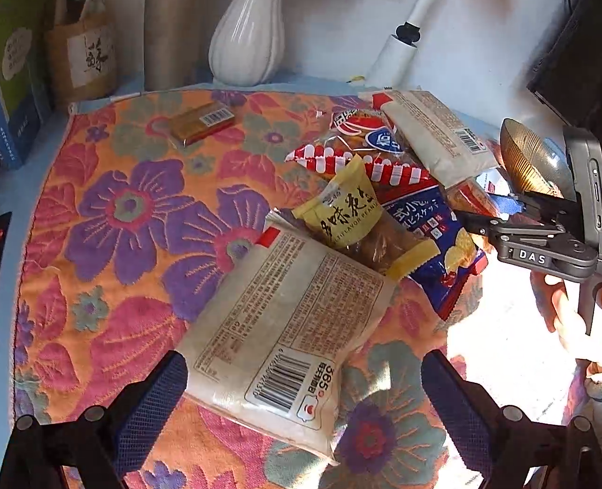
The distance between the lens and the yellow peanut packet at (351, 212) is 7.7 in.
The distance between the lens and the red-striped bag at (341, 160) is 8.5 in.
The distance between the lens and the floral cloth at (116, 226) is 7.2 in.
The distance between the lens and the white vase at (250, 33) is 10.4 in.
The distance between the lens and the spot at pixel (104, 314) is 5.8 in.
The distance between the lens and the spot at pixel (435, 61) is 16.8 in.
